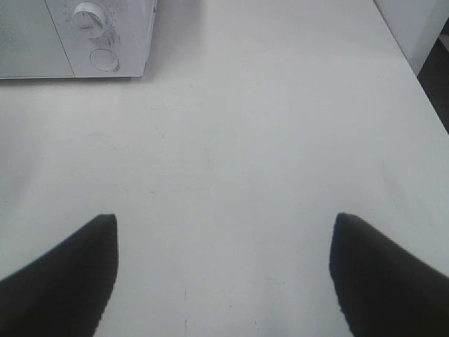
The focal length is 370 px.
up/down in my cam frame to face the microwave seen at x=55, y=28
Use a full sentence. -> From the wrist cam's viewpoint, getting the tool on the microwave means going up.
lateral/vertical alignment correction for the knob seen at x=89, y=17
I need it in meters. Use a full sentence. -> Before approaching the knob seen at x=89, y=17, the arm must first move 0.147 meters left and 0.055 meters up.
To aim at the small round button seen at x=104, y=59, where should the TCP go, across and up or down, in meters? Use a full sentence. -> The lateral and vertical move bringing the gripper in line with the small round button seen at x=104, y=59 is 0.151 meters left and 0.001 meters up.
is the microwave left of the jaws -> yep
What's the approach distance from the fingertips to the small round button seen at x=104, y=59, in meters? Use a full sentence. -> The small round button seen at x=104, y=59 lies ahead of the gripper tips, along the gripper axis, by 0.398 meters.
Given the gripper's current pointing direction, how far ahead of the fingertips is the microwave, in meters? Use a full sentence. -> The forward offset of the microwave from the gripper's fingertips along the tool axis is 0.374 meters.
